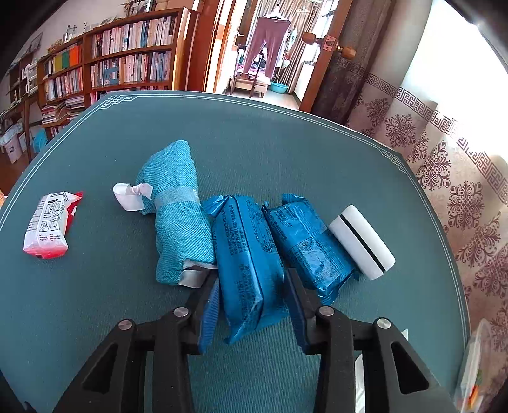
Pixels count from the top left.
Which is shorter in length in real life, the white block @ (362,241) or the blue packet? white block
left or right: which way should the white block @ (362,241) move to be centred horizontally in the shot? left
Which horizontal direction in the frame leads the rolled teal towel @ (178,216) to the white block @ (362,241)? right
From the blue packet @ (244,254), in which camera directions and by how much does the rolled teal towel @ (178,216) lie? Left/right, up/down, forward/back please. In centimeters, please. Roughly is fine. 4 to the left, 2 up and 1 forward
